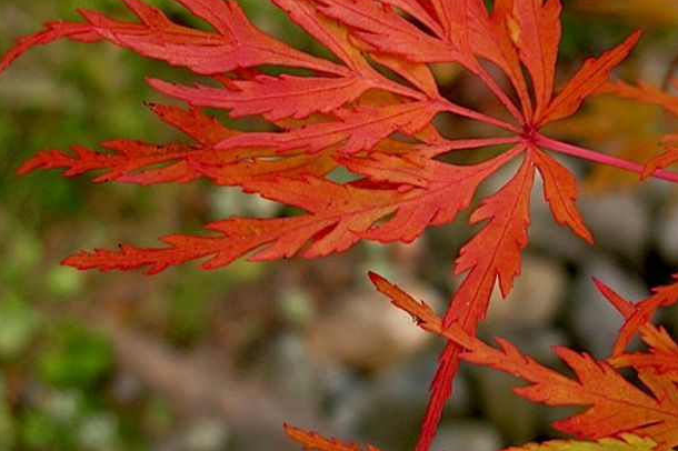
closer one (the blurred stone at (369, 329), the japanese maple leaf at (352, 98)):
the japanese maple leaf
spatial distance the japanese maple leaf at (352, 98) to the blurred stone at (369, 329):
27cm
